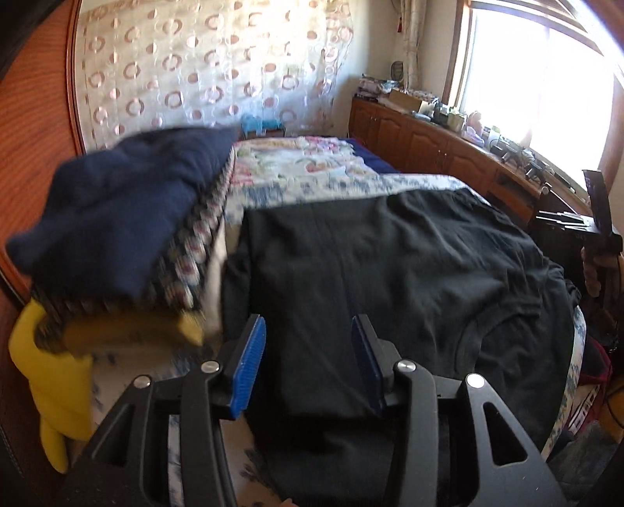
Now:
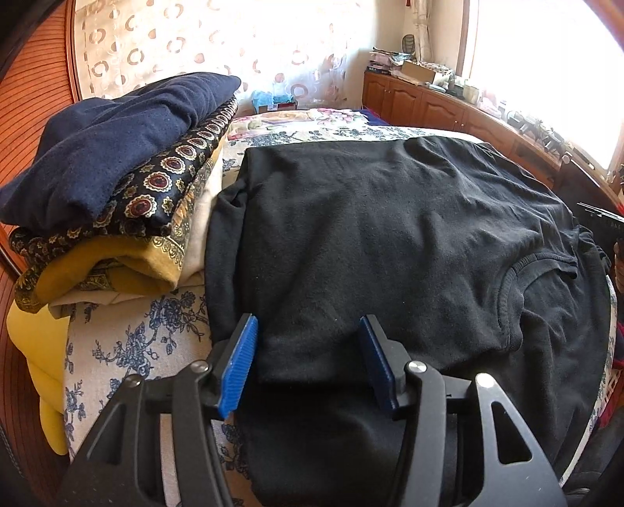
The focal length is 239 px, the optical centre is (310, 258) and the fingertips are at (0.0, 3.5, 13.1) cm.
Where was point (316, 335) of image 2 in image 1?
[314, 378]
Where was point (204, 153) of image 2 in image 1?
[215, 226]
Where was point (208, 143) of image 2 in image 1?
[217, 215]
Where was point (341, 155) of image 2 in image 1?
[330, 217]
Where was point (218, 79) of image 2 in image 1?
[220, 138]
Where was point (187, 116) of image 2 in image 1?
[197, 186]
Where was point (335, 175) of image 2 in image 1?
[327, 240]
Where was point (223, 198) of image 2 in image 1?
[231, 265]
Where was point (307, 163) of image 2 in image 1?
[301, 228]
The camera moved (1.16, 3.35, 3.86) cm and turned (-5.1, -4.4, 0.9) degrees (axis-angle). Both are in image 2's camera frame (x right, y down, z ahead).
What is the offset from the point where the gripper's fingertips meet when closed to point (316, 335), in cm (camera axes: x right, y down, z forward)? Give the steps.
Same point in image 1: (314, 378)
Lens distortion: too large to triangulate
Depth ≈ 11.0 cm
Right of the camera = (x − centre x) × depth / focal length = (316 − 310) × 11.0 / 239 = 0.3 cm
Down from the camera = (y − centre y) × depth / focal length = (335 − 258) × 11.0 / 239 = 3.5 cm
From the fingertips = (right, down, depth) − fingertips = (0.3, 3.5, 11.0) − (0.0, 3.5, 13.1) = (0.3, 0.0, -2.1) cm
Would the fingertips close on that exact spot? yes
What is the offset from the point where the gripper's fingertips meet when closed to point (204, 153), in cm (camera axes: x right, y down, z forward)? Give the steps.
Same point in image 1: (215, 226)
Lens distortion: too large to triangulate
Depth ≈ 14.2 cm
Right of the camera ≈ -7.3 cm
Down from the camera ≈ -7.3 cm
From the fingertips = (right, down, depth) − fingertips = (-7.3, -7.3, 14.2) − (0.0, 3.5, 13.1) = (-7.3, -10.8, 1.1) cm
Would the fingertips close on that exact spot? no
